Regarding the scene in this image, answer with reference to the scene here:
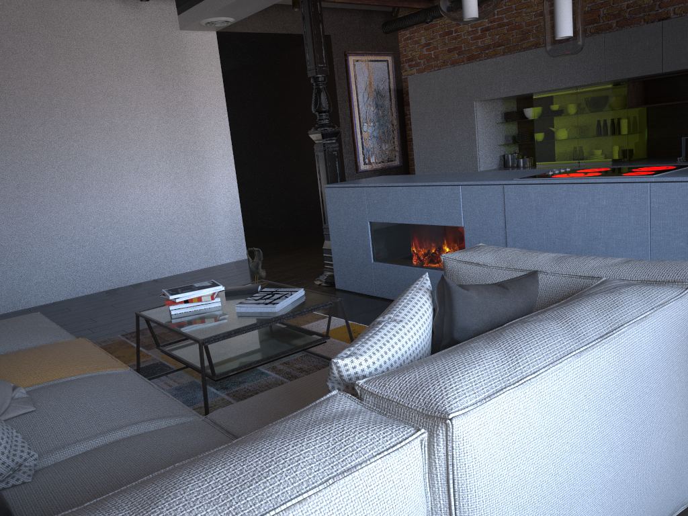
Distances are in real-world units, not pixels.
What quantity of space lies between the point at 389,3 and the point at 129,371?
5.73m

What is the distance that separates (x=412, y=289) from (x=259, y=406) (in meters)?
0.62

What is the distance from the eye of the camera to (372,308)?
4.14m

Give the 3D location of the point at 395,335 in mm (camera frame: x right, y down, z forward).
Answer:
(120, 172, 1393)

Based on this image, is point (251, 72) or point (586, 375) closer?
point (586, 375)

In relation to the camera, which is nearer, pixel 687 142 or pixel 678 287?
pixel 678 287

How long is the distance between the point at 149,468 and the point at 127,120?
492 cm

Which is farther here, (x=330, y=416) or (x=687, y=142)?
(x=687, y=142)

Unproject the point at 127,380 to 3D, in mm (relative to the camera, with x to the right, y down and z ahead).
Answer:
(-785, 430, 2158)

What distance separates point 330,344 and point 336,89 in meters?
4.55

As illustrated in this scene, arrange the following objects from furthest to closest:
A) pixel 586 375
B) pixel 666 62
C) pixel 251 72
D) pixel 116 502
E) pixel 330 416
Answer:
1. pixel 251 72
2. pixel 666 62
3. pixel 586 375
4. pixel 330 416
5. pixel 116 502

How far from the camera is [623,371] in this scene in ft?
4.56

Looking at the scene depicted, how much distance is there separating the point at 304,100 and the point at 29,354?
19.3 feet

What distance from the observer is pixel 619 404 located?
136cm

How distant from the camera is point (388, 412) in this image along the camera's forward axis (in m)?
1.16

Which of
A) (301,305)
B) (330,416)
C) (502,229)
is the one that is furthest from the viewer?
(502,229)

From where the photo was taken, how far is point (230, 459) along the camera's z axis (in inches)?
37.3

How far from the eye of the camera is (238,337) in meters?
3.14

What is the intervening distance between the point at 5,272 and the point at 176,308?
312 centimetres

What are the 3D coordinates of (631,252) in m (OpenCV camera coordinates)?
(1.36, -0.05, 2.81)

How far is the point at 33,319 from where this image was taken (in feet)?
10.9

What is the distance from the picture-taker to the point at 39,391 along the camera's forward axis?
6.68ft

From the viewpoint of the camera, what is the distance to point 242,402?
6.19ft
